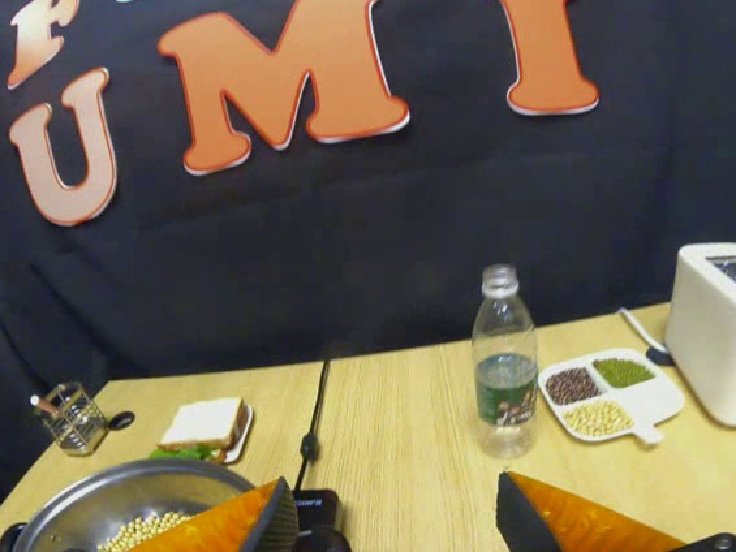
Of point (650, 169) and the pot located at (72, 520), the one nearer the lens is the pot located at (72, 520).
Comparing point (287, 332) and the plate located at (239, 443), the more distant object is point (287, 332).
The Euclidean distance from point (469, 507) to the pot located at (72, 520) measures 39.6 cm.
